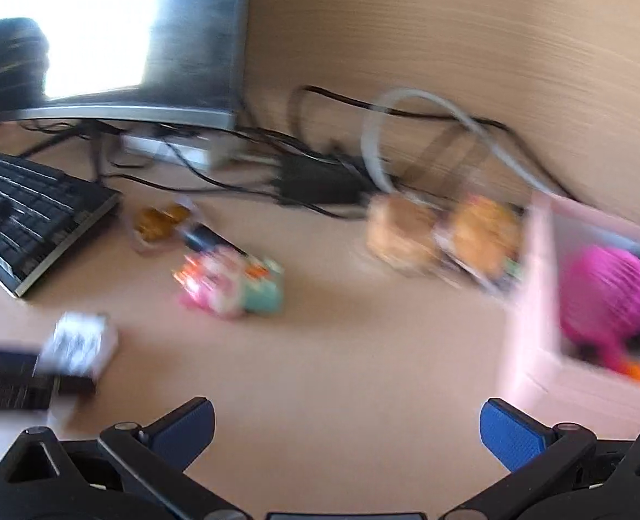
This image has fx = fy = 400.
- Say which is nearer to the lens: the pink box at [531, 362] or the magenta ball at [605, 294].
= pink box
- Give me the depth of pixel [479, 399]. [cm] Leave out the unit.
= 21.3
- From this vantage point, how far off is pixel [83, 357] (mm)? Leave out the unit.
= 208
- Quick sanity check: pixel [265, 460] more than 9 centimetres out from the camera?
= yep
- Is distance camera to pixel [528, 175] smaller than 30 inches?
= yep
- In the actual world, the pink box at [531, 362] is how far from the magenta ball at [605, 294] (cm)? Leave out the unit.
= 11.1
